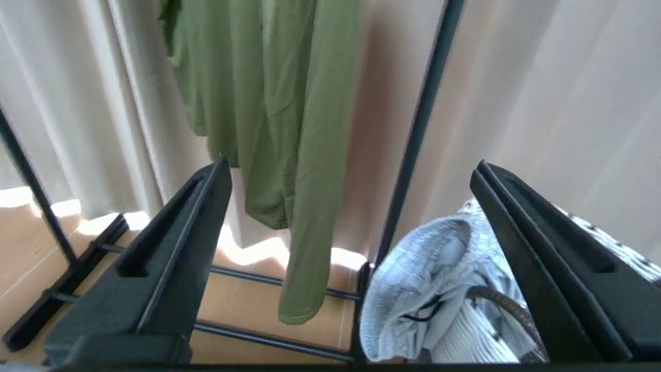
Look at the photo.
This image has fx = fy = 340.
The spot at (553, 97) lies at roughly 0.64 metres from the camera.
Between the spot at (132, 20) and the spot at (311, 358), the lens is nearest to the spot at (132, 20).
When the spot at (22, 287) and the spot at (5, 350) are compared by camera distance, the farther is the spot at (22, 287).
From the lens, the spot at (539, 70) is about 0.61 metres away.
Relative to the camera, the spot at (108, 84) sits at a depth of 0.64 metres.
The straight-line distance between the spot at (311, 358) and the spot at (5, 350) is 0.64 metres.
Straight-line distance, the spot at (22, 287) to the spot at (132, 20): 0.69 metres.
